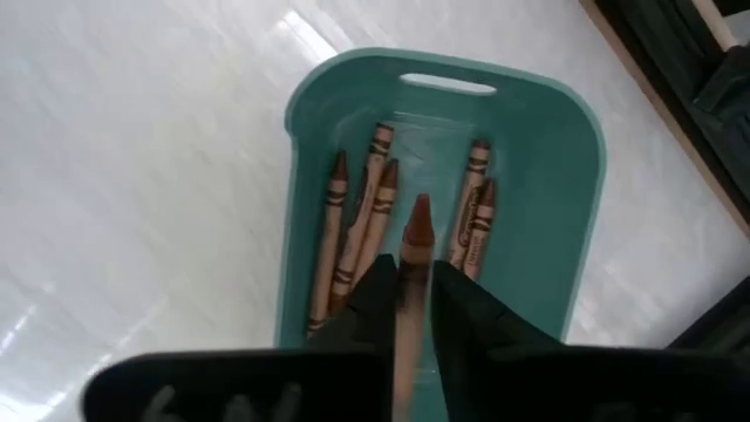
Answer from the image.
**Question:** Sliding the teal tray near (527, 128) straight sideways out of the frame, which way is the shorter trip, left or right?
**Answer:** Right

**Question:** Pulling the teal tray near (527, 128) to centre it in the picture: is the trailing edge its right or left side?
**Answer:** Right

